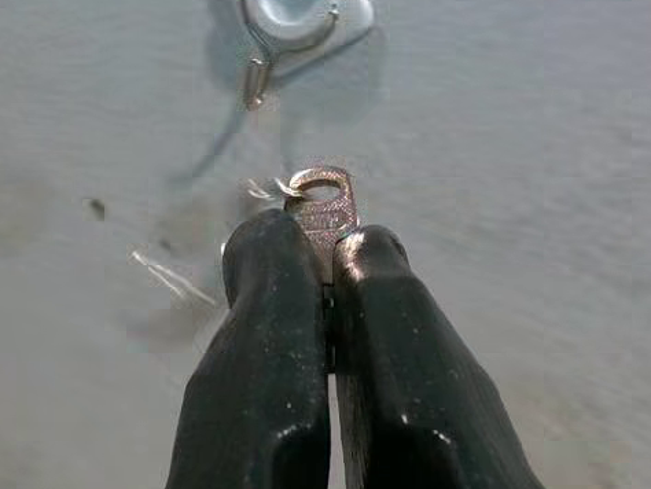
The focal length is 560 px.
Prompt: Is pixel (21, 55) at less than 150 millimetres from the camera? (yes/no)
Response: No.

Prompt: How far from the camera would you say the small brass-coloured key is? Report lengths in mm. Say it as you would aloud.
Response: One hundred fifteen millimetres.

